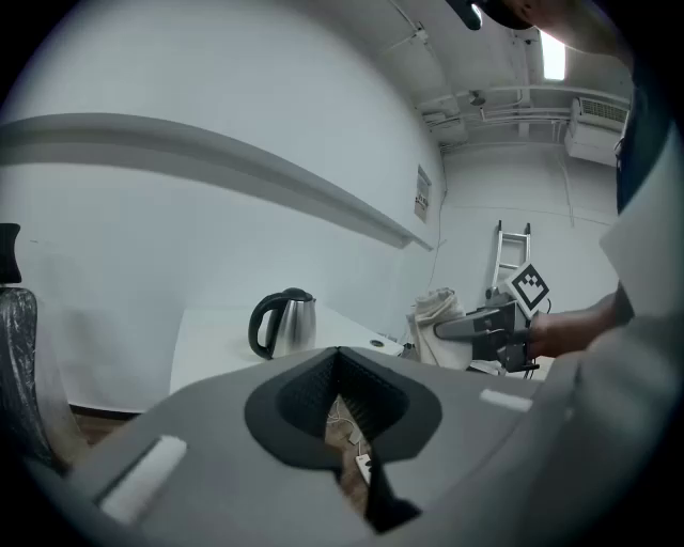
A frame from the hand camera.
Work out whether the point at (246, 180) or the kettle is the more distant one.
point at (246, 180)
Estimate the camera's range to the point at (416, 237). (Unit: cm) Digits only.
154.8
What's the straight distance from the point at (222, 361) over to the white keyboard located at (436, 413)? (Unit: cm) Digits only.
can't see any white keyboard
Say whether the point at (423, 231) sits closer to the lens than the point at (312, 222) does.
no
